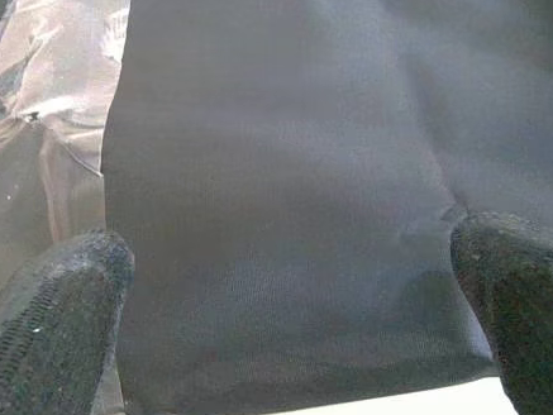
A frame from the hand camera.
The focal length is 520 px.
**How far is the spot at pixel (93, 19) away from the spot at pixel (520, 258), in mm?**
176 millimetres

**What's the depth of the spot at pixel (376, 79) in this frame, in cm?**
15.6 centimetres

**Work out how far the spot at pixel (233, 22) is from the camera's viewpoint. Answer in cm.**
18.3 centimetres

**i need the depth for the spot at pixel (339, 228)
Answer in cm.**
12.7 centimetres

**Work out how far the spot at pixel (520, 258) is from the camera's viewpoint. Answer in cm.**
8.2 centimetres

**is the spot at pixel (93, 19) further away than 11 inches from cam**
no

